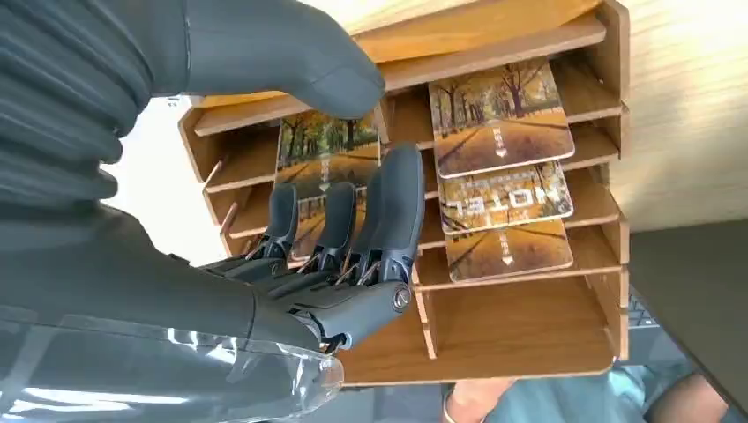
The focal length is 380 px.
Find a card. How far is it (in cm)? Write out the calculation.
Location: (497, 110)
Edge pixels: (434, 131), (561, 106)
Span in the image = sqrt((561 - 434)^2 + (131 - 106)^2) = 129 px
True span ≈ 5.4 cm
Depth = focal length * true span / span in the image = 380 * 5.4 / 129 = 15.9 cm
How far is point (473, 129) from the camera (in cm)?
16.9
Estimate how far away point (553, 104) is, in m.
0.161
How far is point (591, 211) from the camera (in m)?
0.180
